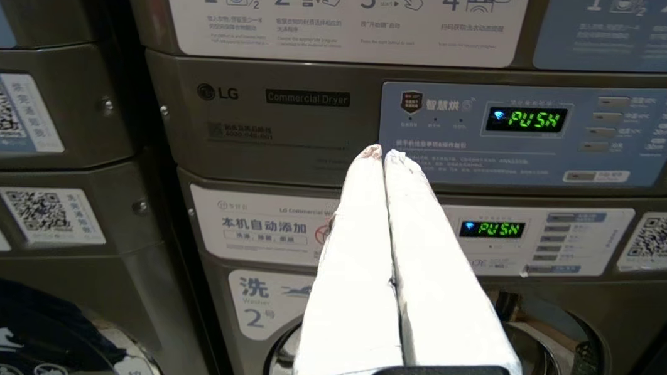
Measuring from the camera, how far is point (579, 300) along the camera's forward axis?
517 mm

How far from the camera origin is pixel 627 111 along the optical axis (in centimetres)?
35.9

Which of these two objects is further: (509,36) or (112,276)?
(112,276)

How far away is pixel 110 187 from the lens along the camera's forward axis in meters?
0.484

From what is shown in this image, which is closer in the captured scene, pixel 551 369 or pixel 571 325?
pixel 571 325

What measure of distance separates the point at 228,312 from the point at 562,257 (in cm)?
44.3

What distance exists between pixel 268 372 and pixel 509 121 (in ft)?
1.777

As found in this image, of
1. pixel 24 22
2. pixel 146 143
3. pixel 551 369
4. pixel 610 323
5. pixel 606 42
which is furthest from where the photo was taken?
pixel 551 369

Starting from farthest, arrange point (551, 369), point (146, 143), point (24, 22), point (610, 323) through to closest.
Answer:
point (551, 369)
point (610, 323)
point (146, 143)
point (24, 22)

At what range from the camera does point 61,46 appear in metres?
0.392

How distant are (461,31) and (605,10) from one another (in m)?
0.110

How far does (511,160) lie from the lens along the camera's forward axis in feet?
1.287

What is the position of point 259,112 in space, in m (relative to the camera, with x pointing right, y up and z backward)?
(-0.069, 0.070, -0.386)

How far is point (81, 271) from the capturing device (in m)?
0.559

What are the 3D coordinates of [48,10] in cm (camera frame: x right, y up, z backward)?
(-25.3, 15.7, -37.2)

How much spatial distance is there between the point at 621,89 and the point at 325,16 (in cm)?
26.2

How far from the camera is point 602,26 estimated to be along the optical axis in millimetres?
319

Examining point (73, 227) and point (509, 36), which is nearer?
point (509, 36)

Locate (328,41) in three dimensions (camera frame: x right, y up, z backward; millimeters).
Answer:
(-4, 121, -342)

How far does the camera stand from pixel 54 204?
490mm

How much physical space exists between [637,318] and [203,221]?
0.589 metres

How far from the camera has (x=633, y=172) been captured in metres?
0.398

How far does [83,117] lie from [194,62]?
0.510ft
